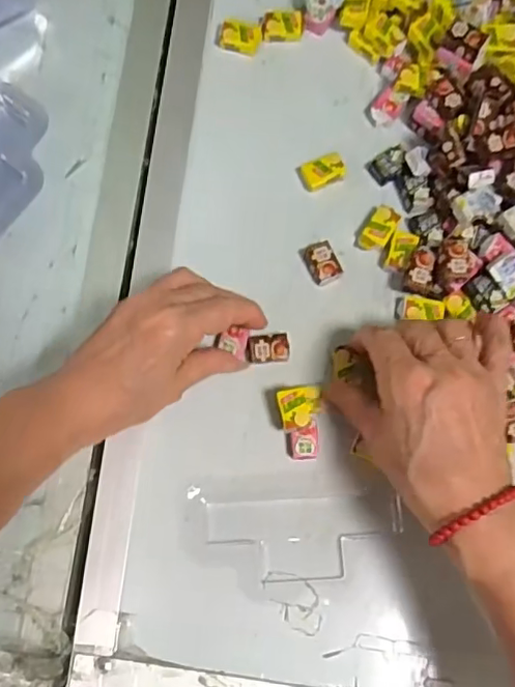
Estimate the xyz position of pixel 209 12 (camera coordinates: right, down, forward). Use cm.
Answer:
(-3.7, -22.9, 46.5)

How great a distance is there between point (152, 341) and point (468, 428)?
0.551 ft

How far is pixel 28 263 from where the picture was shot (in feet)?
1.311

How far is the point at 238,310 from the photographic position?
0.346 metres

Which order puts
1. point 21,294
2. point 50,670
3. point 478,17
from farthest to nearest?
point 478,17, point 21,294, point 50,670

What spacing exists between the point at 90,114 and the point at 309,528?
319 millimetres

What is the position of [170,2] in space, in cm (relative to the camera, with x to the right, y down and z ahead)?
(-6.5, -23.8, 46.7)

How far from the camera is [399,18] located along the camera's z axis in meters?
0.458

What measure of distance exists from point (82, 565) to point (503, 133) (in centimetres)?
37.6

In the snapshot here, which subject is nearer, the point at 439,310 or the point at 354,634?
the point at 354,634

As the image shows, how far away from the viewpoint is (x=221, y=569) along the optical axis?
343mm

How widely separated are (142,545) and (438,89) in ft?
1.141

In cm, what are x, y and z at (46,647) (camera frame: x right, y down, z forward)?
(-12.8, 18.3, 32.1)

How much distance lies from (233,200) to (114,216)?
8.1cm

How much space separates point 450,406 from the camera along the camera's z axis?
1.014ft

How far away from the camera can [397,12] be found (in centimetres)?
45.7

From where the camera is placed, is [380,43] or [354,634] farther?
[380,43]

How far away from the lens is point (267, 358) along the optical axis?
378 millimetres

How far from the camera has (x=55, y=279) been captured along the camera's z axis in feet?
1.305

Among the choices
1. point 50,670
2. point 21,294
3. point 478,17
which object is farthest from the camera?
point 478,17

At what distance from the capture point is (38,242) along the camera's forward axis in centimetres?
40.4
